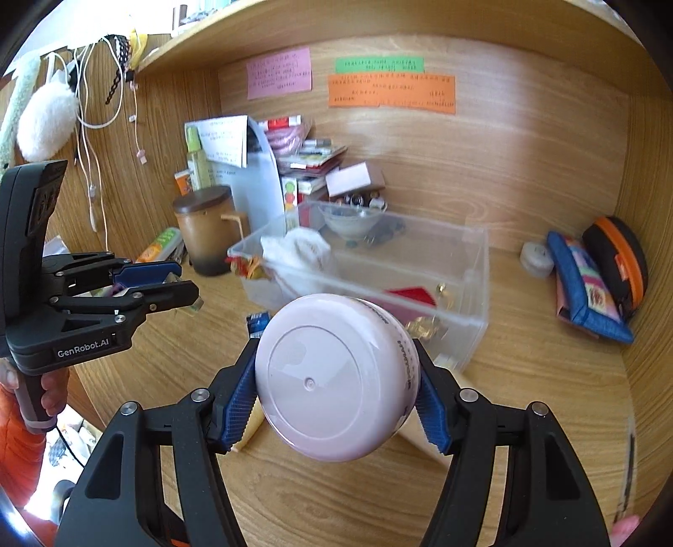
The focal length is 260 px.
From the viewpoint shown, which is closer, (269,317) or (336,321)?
(336,321)

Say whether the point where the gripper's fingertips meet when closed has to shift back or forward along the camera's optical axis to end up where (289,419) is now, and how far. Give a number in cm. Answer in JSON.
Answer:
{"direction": "back", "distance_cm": 4.8}

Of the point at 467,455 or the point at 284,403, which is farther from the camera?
the point at 284,403

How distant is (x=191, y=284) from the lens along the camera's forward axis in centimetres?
16.5

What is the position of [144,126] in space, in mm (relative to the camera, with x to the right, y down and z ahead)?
(-330, -269, 305)

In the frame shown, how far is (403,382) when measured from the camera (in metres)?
0.070

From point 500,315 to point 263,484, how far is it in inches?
11.89

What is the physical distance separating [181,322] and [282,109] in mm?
406

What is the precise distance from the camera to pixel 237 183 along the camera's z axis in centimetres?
39.5

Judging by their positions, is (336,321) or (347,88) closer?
(336,321)

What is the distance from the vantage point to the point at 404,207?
424 millimetres

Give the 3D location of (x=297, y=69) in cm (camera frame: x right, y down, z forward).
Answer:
(-6.2, -37.2, 34.7)

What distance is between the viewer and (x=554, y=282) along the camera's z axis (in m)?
0.299

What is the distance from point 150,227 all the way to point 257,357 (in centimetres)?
44.5

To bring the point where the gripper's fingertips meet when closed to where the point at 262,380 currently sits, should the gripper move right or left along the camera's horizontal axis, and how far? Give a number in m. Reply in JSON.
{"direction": "left", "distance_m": 0.027}

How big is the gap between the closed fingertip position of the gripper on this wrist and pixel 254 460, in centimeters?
12.3

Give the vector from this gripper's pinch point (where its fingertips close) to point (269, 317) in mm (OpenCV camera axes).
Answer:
(-72, 7, 159)

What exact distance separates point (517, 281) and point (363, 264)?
0.768ft

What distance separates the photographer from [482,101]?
10.47 inches

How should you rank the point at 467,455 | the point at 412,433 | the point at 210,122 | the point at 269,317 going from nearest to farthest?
the point at 467,455 → the point at 412,433 → the point at 269,317 → the point at 210,122

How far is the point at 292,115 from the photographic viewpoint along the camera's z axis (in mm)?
410

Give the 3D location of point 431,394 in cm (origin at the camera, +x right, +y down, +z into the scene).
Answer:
(3.2, 3.8, 7.5)

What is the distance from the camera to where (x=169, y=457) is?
14.8 centimetres

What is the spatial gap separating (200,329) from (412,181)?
382 millimetres

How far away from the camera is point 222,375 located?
0.085 meters

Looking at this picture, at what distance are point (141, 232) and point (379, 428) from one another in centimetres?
49.2

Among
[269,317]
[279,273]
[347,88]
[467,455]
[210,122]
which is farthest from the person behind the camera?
[347,88]
